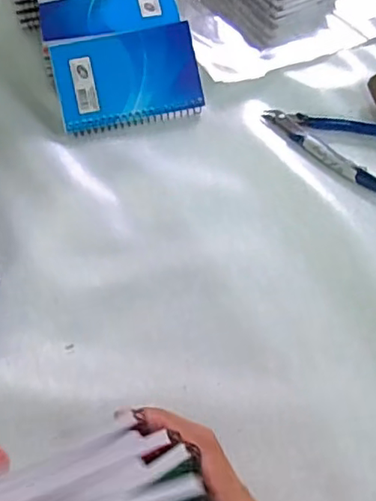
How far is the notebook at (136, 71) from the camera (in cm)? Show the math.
Edges: (56, 91), (197, 65)
Actual span ≈ 13.2 cm
Span in the image = √((197 - 56)² + (91 - 65)²) = 143 px
Focal length ≈ 590 px
Distance = focal length · actual span / span in the image = 590 · 13.2 / 143 = 54.5 cm
